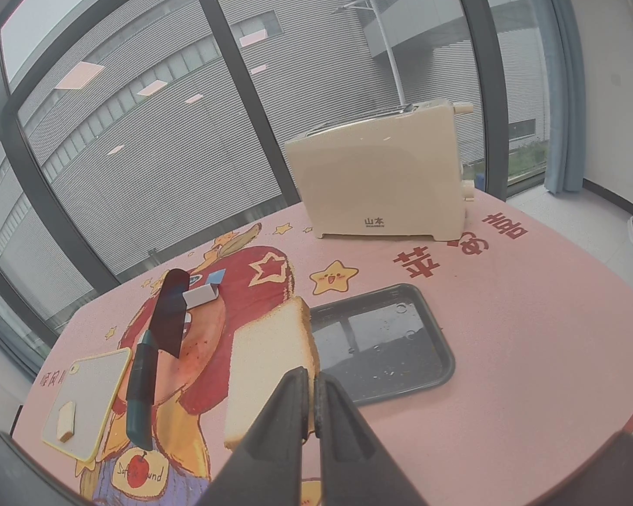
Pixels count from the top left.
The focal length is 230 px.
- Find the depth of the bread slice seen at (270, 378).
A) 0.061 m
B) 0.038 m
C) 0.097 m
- C) 0.097 m
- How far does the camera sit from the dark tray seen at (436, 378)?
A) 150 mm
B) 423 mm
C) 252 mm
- A) 150 mm
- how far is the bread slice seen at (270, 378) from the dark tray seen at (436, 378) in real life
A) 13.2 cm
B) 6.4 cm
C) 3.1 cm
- A) 13.2 cm
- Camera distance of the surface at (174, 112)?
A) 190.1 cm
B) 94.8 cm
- B) 94.8 cm
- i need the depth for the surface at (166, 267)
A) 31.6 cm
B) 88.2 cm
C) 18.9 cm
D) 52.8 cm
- D) 52.8 cm
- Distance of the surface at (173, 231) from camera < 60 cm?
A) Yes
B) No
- B) No
